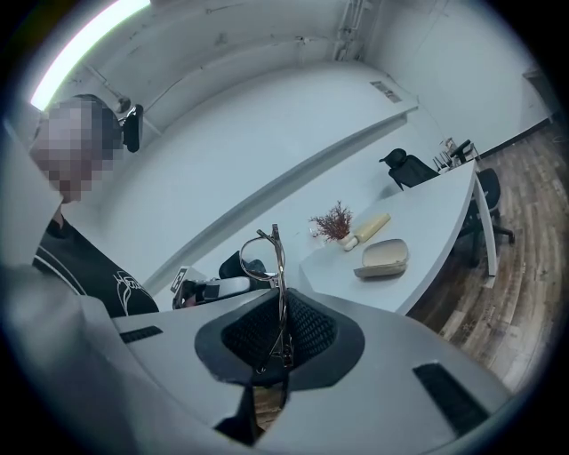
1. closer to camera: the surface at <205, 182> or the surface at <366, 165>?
the surface at <205, 182>
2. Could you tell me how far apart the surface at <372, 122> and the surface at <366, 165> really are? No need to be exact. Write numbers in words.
sixty-one centimetres
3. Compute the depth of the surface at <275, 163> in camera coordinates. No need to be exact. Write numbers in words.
one hundred fifteen centimetres
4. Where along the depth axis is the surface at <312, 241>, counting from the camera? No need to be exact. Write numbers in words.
one hundred twenty-four centimetres
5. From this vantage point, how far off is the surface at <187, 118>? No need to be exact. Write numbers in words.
one hundred twenty-two centimetres
